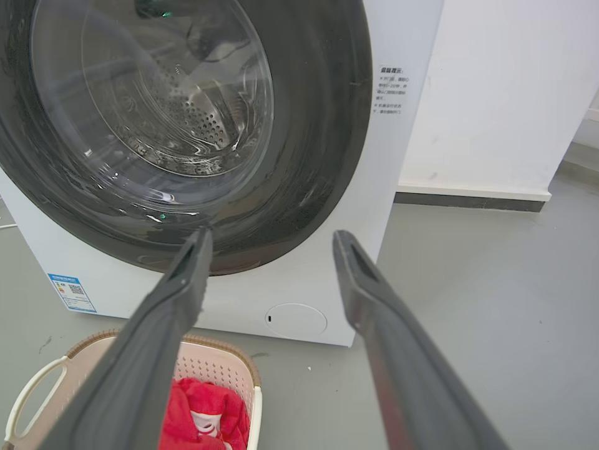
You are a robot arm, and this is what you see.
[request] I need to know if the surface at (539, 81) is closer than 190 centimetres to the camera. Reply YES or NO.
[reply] YES.
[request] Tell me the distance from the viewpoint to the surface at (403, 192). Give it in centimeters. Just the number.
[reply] 113.0
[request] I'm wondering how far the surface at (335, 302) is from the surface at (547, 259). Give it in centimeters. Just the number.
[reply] 73.4
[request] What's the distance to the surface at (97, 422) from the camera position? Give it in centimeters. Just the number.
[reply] 5.5
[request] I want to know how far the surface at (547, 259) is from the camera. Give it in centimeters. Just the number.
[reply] 93.3
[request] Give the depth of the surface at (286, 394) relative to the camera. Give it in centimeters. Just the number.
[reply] 58.8
